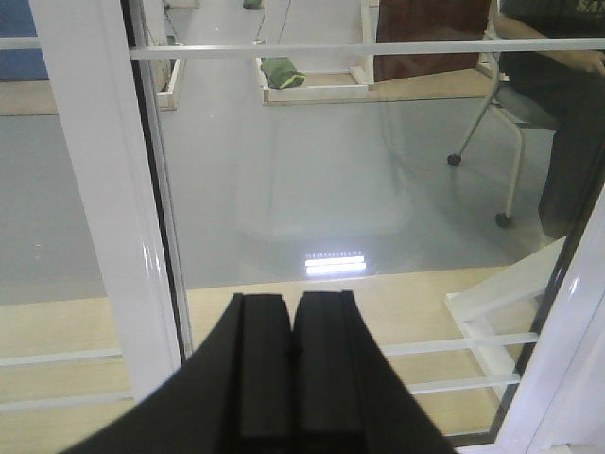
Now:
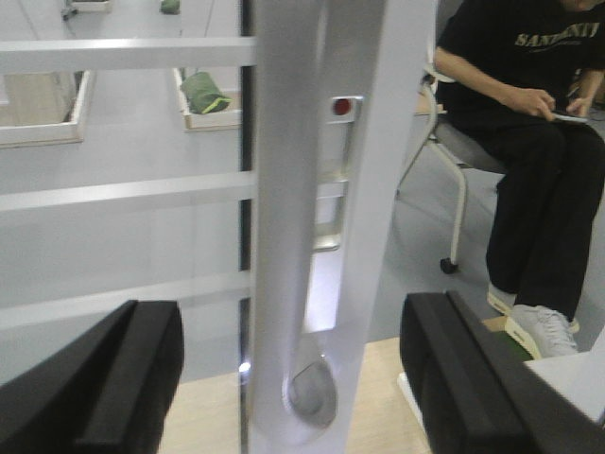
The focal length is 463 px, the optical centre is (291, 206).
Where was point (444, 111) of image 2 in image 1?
[506, 78]
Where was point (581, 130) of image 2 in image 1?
out of view
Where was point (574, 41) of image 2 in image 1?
out of view
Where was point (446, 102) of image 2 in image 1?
[508, 70]
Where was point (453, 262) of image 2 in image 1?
[507, 215]
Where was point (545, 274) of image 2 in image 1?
hidden
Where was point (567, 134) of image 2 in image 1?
out of view
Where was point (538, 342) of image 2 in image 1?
hidden
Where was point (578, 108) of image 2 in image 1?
out of view
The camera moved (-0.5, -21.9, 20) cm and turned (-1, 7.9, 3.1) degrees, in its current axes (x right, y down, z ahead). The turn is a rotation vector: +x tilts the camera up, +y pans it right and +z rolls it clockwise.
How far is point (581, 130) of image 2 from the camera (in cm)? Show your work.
In image 1: out of view, so can't triangulate
Depth by eye ≈ 131.0 cm
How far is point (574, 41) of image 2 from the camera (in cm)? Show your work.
In image 1: out of view, so can't triangulate
Depth by eye ≈ 142.6 cm
